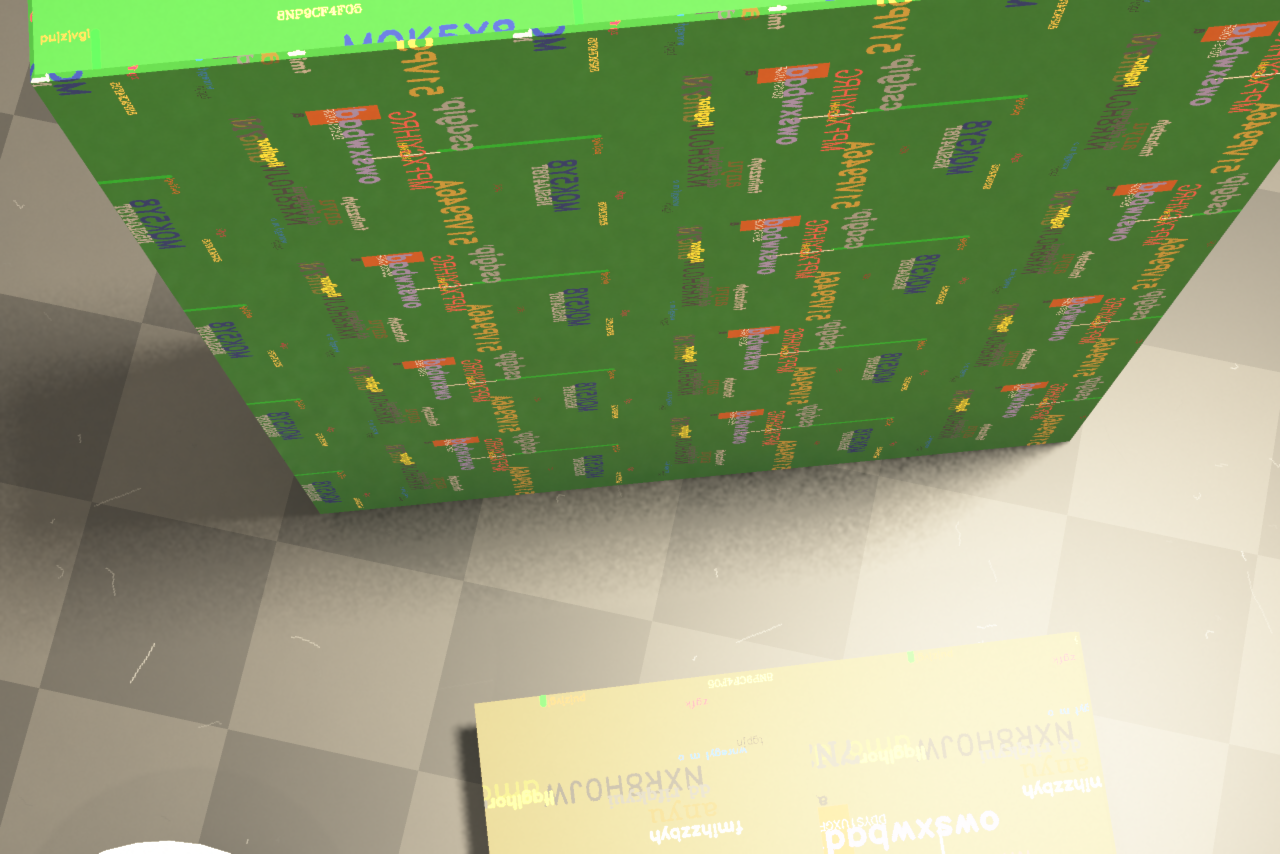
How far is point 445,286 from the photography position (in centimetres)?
41.2

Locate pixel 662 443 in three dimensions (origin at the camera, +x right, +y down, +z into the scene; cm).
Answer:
(0.5, 0.4, 54.3)

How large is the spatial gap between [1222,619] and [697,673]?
0.437ft

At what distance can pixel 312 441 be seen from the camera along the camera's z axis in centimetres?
50.9

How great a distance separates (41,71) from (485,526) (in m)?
0.285

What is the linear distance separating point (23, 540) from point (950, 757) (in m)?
0.240

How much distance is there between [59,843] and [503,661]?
0.118 m

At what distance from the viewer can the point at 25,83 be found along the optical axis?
61.1 cm

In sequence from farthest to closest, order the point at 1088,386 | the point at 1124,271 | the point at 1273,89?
1. the point at 1088,386
2. the point at 1124,271
3. the point at 1273,89

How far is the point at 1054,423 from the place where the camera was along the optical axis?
0.563 meters

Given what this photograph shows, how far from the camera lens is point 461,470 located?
0.550 meters

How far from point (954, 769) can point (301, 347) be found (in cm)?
19.6

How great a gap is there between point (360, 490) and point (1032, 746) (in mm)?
174

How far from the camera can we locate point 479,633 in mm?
574

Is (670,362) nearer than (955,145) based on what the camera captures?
No

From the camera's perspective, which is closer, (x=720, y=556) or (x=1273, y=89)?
(x=1273, y=89)

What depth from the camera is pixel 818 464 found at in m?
0.582

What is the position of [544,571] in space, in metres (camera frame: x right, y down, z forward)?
(-0.024, 0.037, 0.577)

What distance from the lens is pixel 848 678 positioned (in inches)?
21.38

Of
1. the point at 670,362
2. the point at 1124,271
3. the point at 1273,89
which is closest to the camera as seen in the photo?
the point at 1273,89

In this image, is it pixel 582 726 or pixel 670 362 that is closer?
pixel 670 362

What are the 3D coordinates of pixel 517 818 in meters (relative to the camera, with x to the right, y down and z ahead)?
(-0.029, 0.092, 0.535)

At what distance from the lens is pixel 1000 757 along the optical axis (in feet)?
1.766
